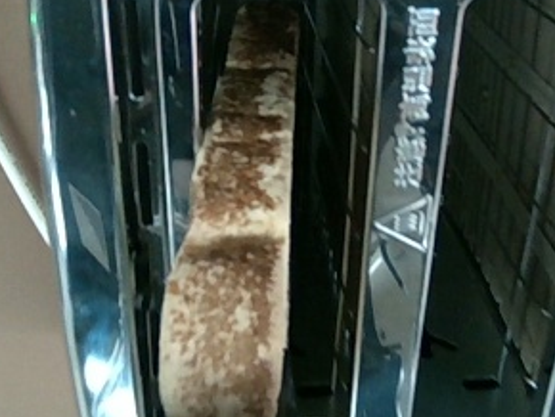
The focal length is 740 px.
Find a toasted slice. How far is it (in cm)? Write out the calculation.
Location: (234, 276)
Endpoints: (167, 279), (287, 283)
Apparent size = sqrt((287 - 167)^2 + (283 - 279)^2) = 120 px
Actual size ≈ 2.1 cm
Depth = focal length * actual size / apparent size = 740 * 2.1 / 120 = 12.9 cm
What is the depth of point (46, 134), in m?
0.153
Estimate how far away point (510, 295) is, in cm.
22.0
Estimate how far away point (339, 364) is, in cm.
18.8
